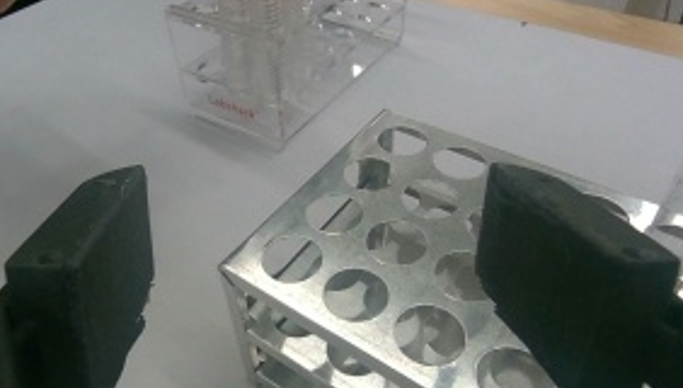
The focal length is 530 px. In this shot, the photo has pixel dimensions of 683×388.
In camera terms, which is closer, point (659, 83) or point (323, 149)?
point (323, 149)

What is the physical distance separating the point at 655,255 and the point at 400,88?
302 mm

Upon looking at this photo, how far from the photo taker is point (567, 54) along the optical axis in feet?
1.305

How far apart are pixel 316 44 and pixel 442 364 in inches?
9.19

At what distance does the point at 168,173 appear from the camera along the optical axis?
30.1cm

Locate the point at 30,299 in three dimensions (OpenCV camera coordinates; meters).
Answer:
(-0.040, 0.014, 0.064)

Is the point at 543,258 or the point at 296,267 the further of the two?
the point at 296,267

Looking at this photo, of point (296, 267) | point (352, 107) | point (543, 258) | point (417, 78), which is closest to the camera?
point (543, 258)

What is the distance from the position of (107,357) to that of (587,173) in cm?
28.8

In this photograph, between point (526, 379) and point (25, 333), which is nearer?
point (25, 333)

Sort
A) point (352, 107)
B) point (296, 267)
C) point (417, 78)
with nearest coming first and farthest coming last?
point (296, 267) < point (352, 107) < point (417, 78)

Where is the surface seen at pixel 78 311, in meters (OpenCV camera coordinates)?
(-0.034, 0.015, 0.065)

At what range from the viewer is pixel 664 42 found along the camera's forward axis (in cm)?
45.2

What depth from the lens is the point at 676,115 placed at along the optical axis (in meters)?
0.344

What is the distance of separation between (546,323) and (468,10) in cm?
40.4

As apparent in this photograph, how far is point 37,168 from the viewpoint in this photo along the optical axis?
30.3 cm

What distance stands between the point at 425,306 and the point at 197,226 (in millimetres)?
156

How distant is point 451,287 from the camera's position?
160mm

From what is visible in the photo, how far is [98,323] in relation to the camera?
0.070m

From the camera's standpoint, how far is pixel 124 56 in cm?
40.1

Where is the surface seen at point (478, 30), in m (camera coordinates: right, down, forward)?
(0.104, -0.127, 0.426)

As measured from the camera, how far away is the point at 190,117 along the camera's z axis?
1.121 feet

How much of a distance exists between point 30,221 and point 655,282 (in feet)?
0.947
